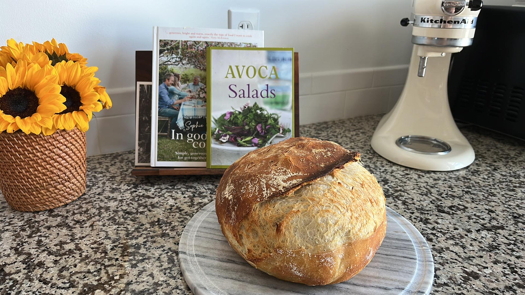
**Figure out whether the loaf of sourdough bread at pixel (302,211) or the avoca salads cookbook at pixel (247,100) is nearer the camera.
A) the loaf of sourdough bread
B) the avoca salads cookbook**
A

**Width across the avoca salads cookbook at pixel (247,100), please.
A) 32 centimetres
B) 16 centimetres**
B

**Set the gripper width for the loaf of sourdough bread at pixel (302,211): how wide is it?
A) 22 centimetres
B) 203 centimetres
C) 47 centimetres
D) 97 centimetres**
A

